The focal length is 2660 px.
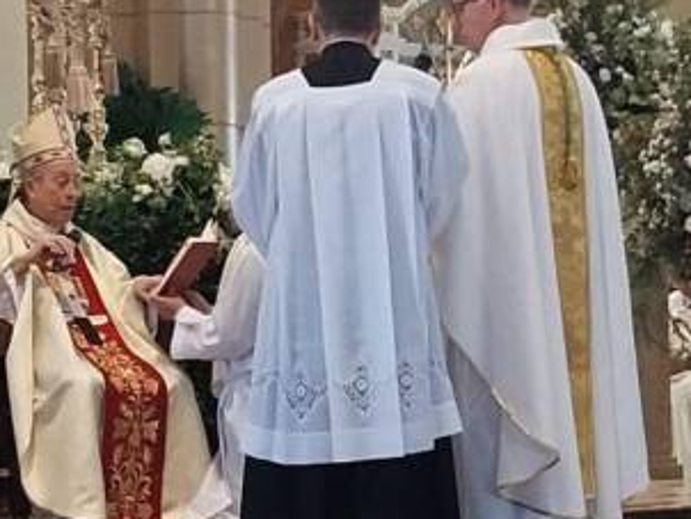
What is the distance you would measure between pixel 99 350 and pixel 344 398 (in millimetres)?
2862

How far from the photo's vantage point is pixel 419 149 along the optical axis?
6.40 metres

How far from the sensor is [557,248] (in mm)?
6878

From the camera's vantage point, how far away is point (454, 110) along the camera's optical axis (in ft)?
21.4

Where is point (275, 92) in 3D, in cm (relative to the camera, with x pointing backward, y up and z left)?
(-646, 41, 17)

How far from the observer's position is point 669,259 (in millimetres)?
10150

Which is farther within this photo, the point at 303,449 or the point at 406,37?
the point at 406,37

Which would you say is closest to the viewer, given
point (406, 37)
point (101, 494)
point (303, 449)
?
point (303, 449)

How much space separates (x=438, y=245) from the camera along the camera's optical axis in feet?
21.9

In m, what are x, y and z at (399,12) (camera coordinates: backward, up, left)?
(-16.89, 1.57, -0.34)

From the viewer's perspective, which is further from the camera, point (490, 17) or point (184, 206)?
point (184, 206)

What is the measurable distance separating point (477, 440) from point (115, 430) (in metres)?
2.33

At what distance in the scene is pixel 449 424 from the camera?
6287 mm

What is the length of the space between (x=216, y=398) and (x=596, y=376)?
266 centimetres

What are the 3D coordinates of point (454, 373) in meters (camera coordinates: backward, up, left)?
(-6.69, -0.29, -0.27)

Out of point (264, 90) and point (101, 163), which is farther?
point (101, 163)

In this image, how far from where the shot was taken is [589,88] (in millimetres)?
7002

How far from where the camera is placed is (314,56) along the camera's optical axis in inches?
261

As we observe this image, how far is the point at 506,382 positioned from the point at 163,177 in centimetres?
344

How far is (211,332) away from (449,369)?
209cm

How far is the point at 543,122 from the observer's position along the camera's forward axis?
22.5 ft

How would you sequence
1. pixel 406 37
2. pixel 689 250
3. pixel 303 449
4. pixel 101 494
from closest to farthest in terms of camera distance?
pixel 303 449 → pixel 101 494 → pixel 689 250 → pixel 406 37

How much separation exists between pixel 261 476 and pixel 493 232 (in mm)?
933
